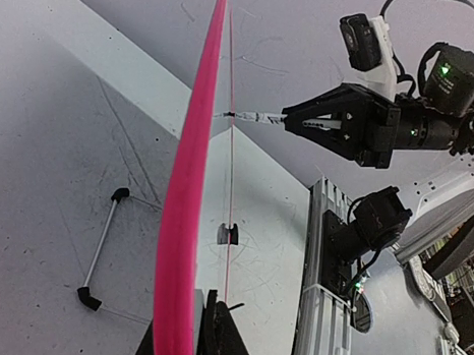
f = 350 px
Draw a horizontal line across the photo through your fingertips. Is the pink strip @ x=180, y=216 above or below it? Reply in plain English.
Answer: The pink strip @ x=180, y=216 appears above the fingertips in the photo.
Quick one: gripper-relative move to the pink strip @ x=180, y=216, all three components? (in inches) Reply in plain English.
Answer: Estimate: 0.1 in to the left, 1.9 in up and 0.6 in back.
